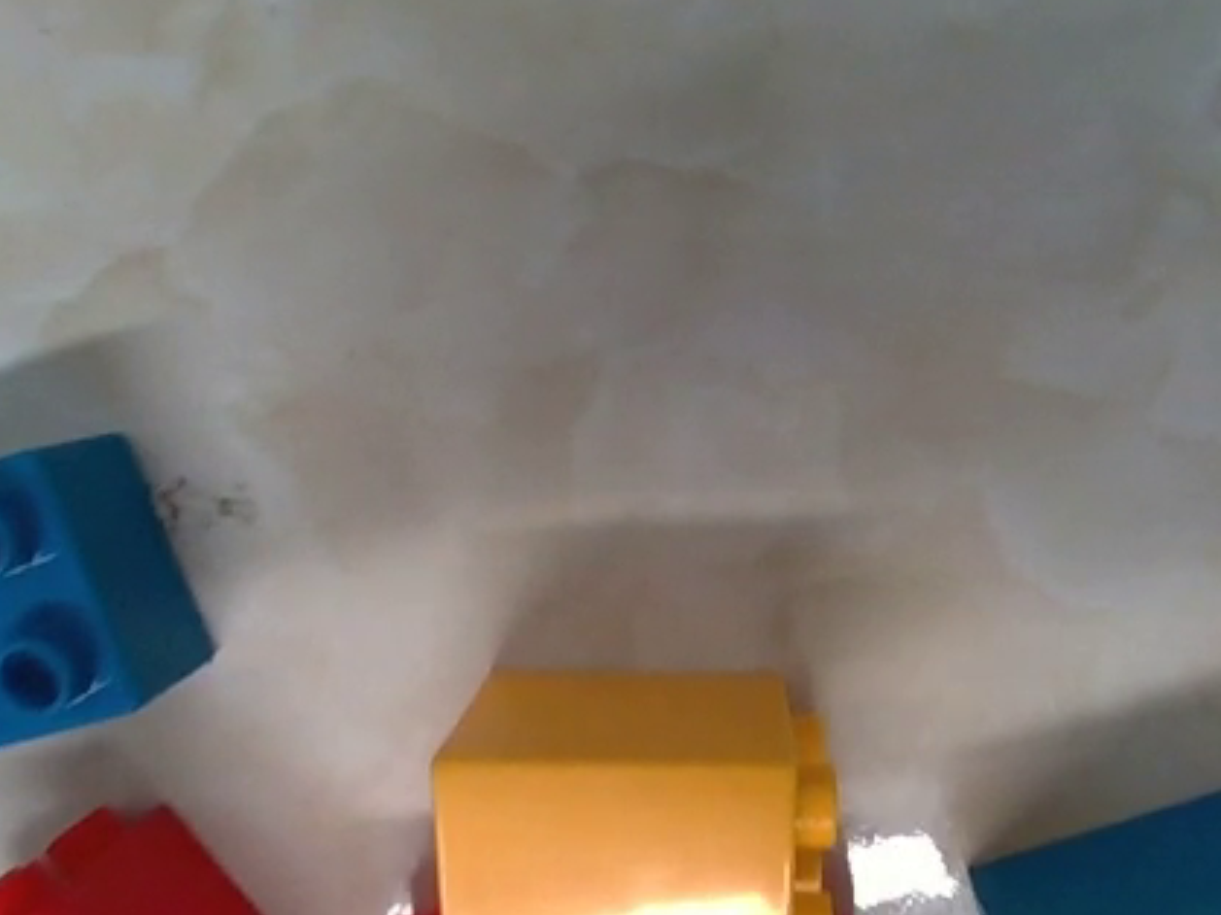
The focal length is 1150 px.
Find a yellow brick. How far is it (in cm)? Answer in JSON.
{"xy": [630, 823], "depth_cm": 12.0}
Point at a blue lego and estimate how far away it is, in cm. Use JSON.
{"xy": [10, 595], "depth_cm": 12.9}
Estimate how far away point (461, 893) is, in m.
0.123
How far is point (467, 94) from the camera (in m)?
0.131
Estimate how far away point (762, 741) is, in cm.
12.6
